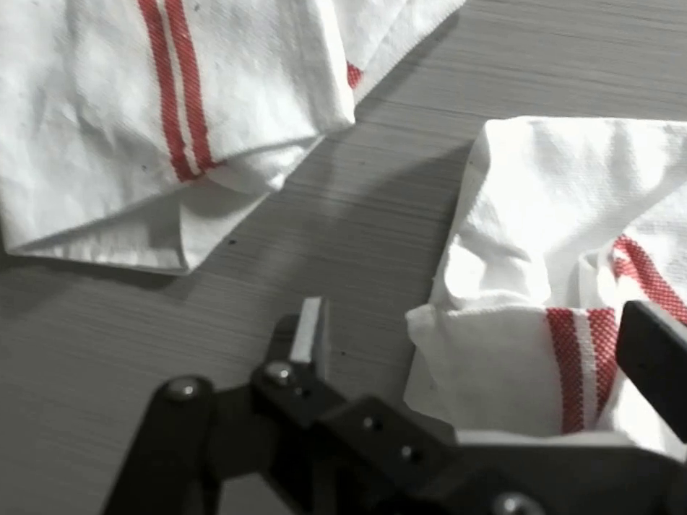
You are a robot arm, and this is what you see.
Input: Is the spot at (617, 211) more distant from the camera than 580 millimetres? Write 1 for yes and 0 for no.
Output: 0
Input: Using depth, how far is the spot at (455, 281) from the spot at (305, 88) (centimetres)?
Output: 11.1 centimetres
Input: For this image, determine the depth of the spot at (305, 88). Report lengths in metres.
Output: 0.245 metres
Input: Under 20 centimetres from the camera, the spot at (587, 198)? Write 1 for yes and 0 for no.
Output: 0
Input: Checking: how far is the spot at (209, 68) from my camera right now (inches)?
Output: 10.3 inches
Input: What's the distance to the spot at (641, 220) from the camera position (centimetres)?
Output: 21.8 centimetres
